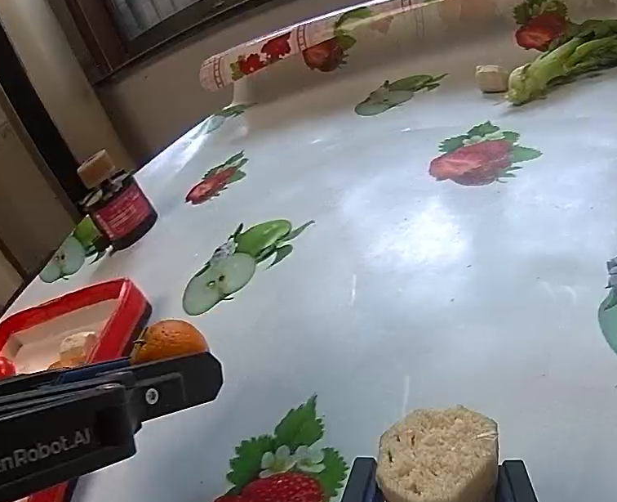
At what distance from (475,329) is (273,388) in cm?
9.7

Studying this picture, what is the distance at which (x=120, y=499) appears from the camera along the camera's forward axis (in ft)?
0.73

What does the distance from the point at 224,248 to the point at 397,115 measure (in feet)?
0.63

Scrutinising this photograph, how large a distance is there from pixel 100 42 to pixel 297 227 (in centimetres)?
206.2

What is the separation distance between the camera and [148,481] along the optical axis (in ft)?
0.73

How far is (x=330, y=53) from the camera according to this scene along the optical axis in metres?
0.60

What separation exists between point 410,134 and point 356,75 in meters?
0.22

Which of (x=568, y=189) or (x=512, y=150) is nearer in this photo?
(x=568, y=189)

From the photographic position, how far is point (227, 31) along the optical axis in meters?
1.61

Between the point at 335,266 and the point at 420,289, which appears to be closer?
the point at 420,289

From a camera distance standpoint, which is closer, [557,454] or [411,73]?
[557,454]

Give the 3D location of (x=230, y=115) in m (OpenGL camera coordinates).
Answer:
(-0.110, 0.181, -0.656)

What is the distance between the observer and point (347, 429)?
194mm

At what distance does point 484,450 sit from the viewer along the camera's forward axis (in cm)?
9.9

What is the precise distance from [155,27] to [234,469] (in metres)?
2.09

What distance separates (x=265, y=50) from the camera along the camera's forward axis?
560 millimetres

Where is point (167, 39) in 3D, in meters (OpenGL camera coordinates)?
(-0.568, 0.805, -1.752)

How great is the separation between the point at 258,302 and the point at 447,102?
251 mm

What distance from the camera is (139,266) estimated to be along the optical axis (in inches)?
16.58

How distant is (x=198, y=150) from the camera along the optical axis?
2.001 feet

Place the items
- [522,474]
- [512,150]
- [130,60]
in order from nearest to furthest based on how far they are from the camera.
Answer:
[522,474], [512,150], [130,60]

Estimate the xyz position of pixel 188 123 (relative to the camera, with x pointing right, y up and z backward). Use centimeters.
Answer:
(-50.5, 52.2, -197.8)

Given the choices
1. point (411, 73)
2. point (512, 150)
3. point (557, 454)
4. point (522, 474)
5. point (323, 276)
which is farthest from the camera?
point (411, 73)
